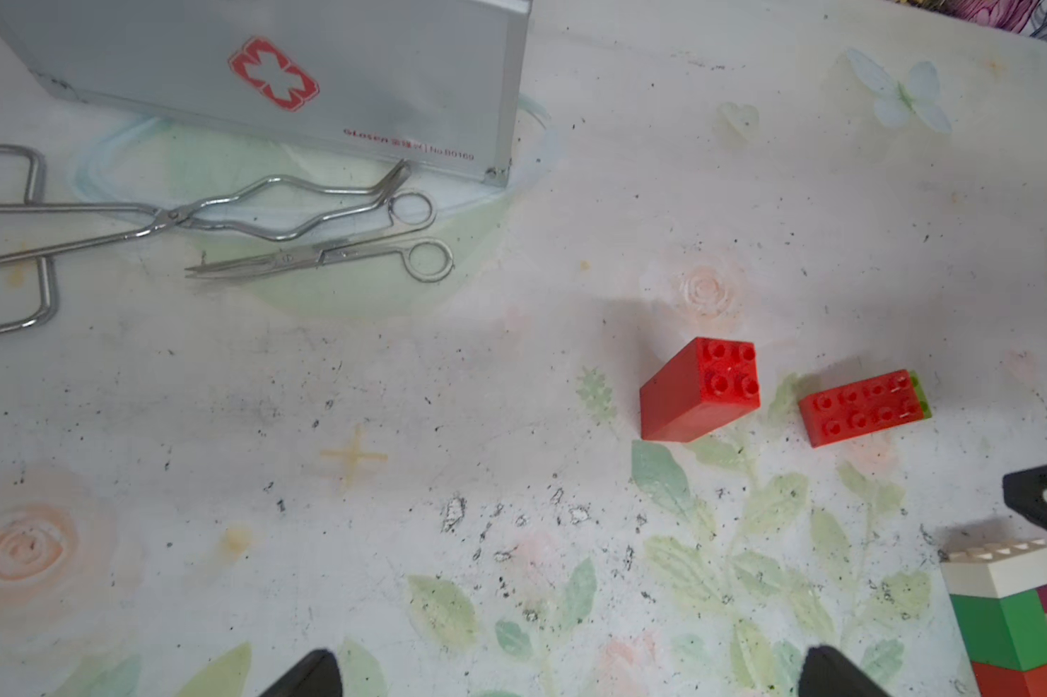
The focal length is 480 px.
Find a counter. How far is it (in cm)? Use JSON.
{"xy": [353, 439], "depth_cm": 25.5}
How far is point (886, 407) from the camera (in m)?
0.298
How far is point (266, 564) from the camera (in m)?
0.230
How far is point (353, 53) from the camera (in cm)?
23.2
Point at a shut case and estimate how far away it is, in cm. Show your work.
Location: (391, 96)
Endpoints: (50, 92), (518, 92)
Size in the image = 518 - 50 = 468 px
Physical size ≈ 25.7 cm
Depth = focal length · physical size / size in the image = 480 · 25.7 / 468 = 26.4 cm
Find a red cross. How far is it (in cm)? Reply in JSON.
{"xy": [274, 73], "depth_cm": 24.3}
